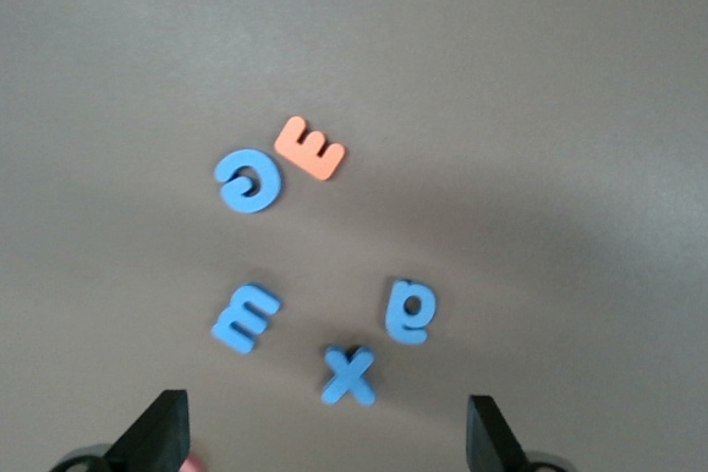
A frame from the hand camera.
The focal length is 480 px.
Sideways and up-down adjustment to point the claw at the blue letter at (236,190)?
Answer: 52 millimetres to the left, 79 millimetres up
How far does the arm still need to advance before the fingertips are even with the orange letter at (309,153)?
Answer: about 81 millimetres
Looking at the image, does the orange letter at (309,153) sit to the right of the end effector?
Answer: no
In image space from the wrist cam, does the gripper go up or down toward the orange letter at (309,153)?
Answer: up
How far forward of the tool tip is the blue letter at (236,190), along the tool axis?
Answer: about 84 millimetres
